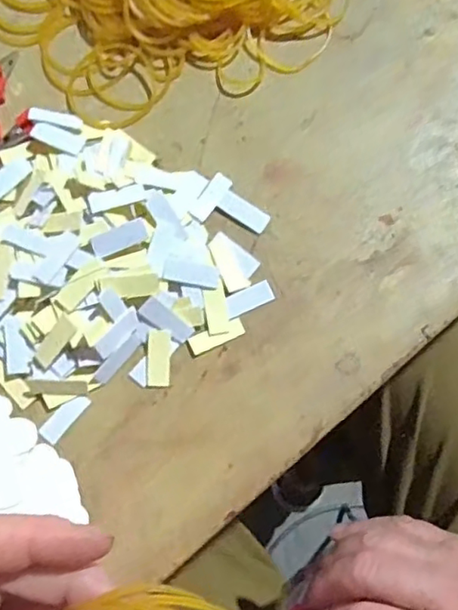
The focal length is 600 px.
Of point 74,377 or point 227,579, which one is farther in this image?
point 227,579

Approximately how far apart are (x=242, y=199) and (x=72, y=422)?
14.3 centimetres

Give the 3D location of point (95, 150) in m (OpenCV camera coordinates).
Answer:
(-0.071, -0.082, 0.325)

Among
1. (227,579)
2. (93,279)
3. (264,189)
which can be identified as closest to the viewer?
(93,279)

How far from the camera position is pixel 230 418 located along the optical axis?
29.2cm

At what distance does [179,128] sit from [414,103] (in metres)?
0.128

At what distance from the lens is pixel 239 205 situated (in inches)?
12.57

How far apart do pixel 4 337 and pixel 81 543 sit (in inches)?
5.74

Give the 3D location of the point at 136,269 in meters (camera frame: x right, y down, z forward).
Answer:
(-0.045, -0.017, 0.295)

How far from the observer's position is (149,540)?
0.280m

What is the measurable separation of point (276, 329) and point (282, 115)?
0.120 meters

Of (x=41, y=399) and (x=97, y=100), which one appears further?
(x=97, y=100)

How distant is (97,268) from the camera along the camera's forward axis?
293mm

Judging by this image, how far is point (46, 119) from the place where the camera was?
1.083 feet

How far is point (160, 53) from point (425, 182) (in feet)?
0.529

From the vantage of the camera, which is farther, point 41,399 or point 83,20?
point 83,20

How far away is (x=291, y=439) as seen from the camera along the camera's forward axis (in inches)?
11.36

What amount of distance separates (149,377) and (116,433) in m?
0.032

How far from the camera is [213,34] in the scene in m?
0.337

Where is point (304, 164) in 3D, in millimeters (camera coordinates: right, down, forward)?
(41, -75, 325)

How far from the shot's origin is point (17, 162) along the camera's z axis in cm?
33.1

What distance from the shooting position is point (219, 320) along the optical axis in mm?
304

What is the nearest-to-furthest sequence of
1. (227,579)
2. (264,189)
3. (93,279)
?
(93,279) < (264,189) < (227,579)
